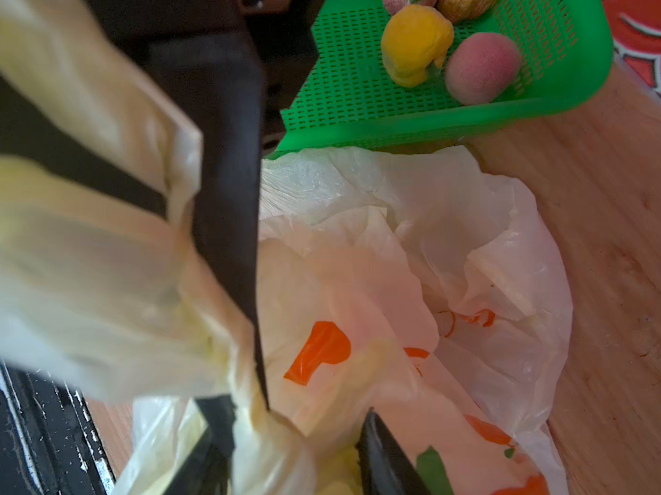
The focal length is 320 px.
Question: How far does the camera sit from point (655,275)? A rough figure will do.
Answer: about 37 centimeters

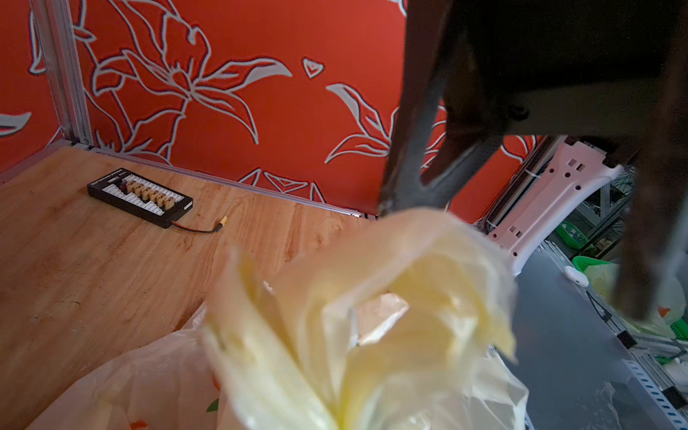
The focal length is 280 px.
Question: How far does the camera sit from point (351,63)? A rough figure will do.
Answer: about 54 centimeters

